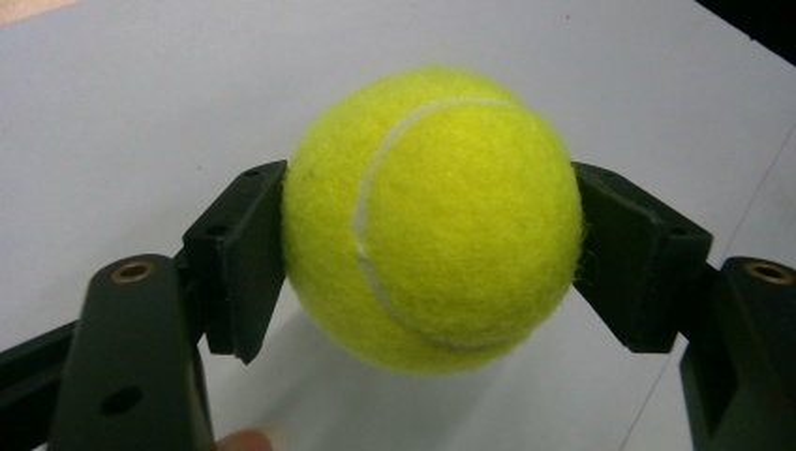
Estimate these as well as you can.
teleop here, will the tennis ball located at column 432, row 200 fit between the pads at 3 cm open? No.
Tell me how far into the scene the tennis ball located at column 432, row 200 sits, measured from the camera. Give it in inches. 3.1 in.
